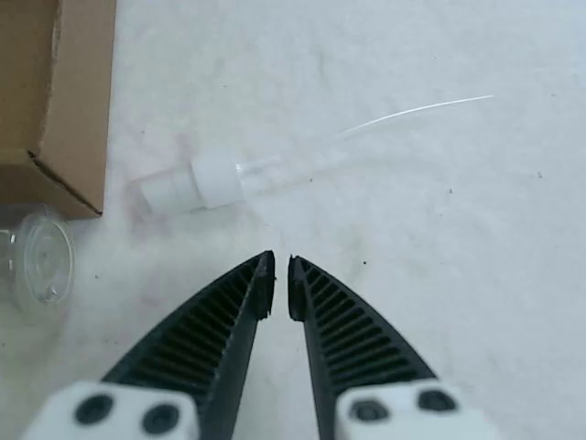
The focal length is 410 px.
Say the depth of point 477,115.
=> approx. 8.9 inches
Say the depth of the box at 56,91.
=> approx. 6.0 inches
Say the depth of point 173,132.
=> approx. 8.3 inches
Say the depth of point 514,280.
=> approx. 7.7 inches
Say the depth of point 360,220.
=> approx. 8.1 inches
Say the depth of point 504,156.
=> approx. 8.6 inches
